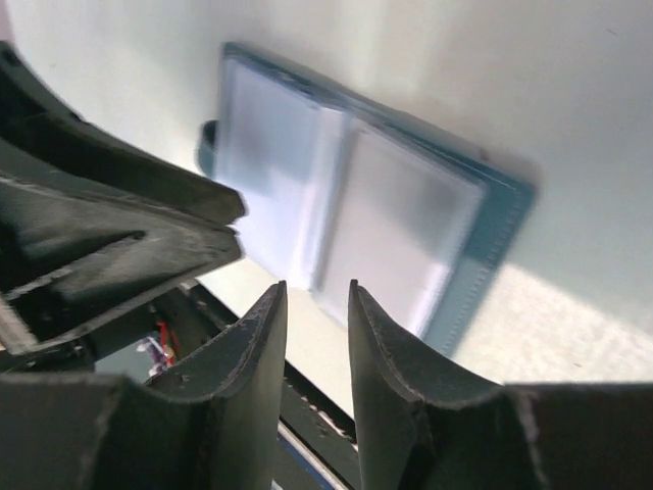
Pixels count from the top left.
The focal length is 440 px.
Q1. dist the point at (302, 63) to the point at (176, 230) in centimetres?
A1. That's roughly 8.8 cm.

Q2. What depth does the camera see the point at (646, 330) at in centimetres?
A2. Roughly 12.9 cm from the viewpoint.

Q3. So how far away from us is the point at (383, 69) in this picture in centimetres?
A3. The camera is 16.1 cm from the point at (383, 69).

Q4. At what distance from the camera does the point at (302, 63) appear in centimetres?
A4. 18.6 cm or so.

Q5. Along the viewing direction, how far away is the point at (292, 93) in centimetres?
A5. Its depth is about 18.6 cm.

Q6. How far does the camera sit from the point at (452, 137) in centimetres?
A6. It's 15.1 cm away.

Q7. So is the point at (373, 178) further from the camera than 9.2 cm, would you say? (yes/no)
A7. Yes

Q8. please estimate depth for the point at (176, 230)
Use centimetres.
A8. Somewhere near 16.1 cm.

